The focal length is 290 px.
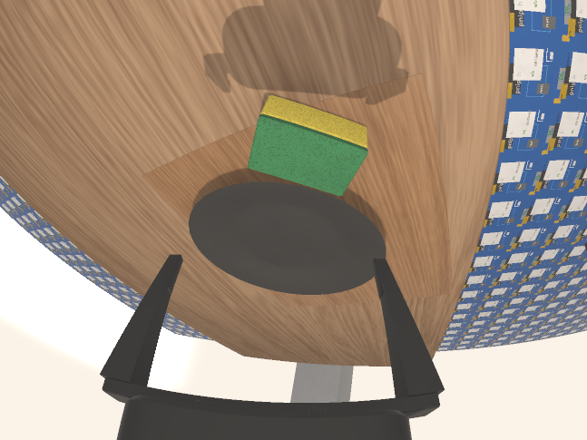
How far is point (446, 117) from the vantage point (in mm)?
219

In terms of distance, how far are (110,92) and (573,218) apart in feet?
7.50

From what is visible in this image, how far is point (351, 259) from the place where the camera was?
40.4 cm

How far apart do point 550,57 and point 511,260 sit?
1559mm

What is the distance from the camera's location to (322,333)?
2.457ft

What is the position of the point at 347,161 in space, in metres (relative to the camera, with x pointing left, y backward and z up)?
(-0.043, -0.233, 0.047)

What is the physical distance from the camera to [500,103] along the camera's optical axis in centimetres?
19.3

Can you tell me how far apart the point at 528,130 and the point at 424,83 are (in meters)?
1.28

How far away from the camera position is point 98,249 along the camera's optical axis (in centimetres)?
57.2

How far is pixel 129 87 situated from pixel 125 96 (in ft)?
0.04

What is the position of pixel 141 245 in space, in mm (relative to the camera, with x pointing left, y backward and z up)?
(291, -508, -47)

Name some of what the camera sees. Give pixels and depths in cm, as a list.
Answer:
- sponge (308,146): 22.7 cm
- plate (286,238): 39.7 cm

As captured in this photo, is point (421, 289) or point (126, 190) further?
point (421, 289)

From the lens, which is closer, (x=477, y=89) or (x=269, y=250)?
(x=477, y=89)

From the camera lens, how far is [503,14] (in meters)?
0.14

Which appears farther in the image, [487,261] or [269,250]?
[487,261]

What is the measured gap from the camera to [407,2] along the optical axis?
0.502ft

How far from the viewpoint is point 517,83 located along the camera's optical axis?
85.3 cm
